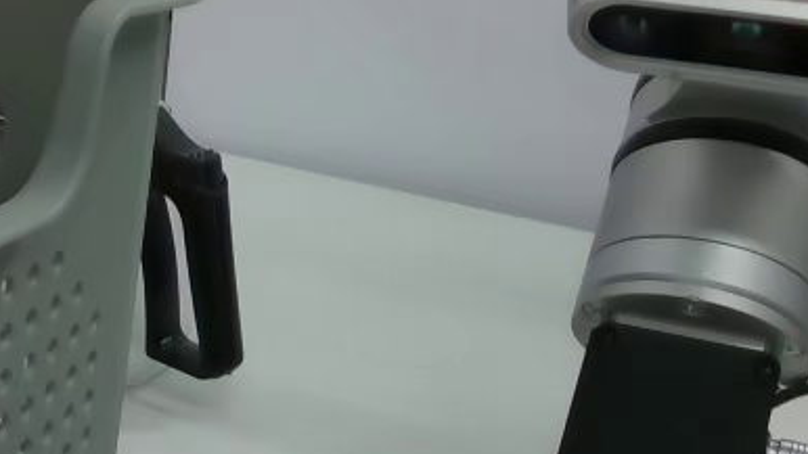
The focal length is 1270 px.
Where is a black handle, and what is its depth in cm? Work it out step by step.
Location: (187, 172)
Endpoints: (187, 136), (194, 376)
Span in the image = √((194 - 187)² + (376 - 136)²) = 240 px
Actual span ≈ 9.6 cm
Depth = focal length · actual span / span in the image = 1270 · 9.6 / 240 = 50.8 cm
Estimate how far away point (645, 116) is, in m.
0.30
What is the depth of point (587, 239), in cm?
82.0
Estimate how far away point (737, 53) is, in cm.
24.9
